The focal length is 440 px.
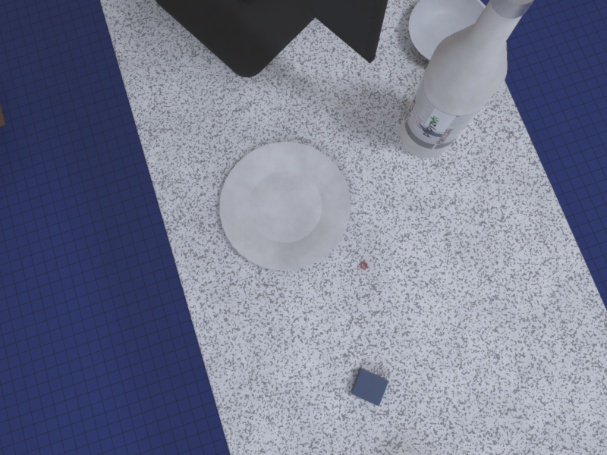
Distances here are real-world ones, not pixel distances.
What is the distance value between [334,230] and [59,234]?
128.6 cm

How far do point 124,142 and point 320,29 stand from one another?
1130mm

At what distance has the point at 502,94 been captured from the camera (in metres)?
0.637

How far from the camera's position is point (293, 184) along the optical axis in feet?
2.046

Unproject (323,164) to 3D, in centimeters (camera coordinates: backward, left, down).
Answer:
(-61.8, -2.8, -8.7)

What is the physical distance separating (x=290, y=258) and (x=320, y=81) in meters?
0.265

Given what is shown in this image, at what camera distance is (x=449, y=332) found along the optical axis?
58.8 cm

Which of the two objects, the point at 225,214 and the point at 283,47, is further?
the point at 283,47

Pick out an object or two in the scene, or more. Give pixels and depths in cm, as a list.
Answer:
- bottle (460, 80): 42.7 cm
- plate (284, 205): 61.9 cm
- block (369, 387): 56.4 cm

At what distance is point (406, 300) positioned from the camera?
59.7 centimetres

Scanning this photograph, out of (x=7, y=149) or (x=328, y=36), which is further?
(x=7, y=149)

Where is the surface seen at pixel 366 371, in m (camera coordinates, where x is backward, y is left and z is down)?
(-0.574, -0.082, 0.186)

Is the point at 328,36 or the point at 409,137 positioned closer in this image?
the point at 409,137

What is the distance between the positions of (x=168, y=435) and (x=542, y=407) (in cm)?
120.5

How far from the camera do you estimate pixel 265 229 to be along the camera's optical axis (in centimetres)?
61.5

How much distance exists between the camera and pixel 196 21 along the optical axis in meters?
0.662

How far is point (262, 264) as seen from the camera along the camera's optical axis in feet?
1.960

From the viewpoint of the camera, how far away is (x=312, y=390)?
583 millimetres
